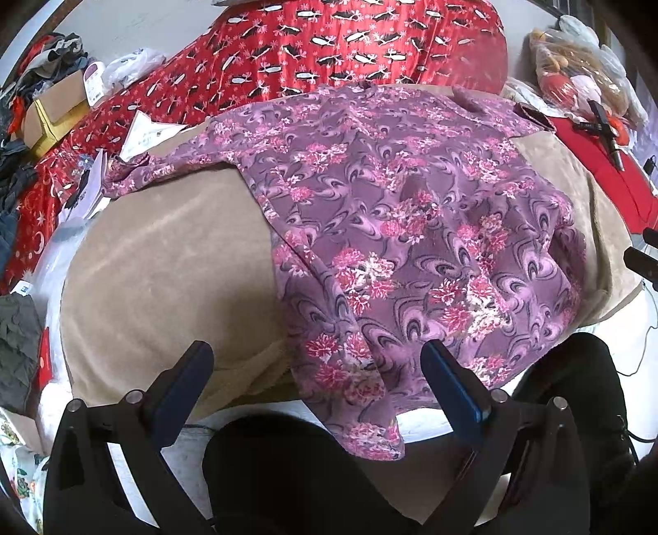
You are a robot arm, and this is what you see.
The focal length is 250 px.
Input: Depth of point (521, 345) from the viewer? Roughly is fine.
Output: ~14 centimetres
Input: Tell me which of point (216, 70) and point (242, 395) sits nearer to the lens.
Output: point (242, 395)
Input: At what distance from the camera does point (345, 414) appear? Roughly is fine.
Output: ~15 centimetres
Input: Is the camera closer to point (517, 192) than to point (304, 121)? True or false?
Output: true
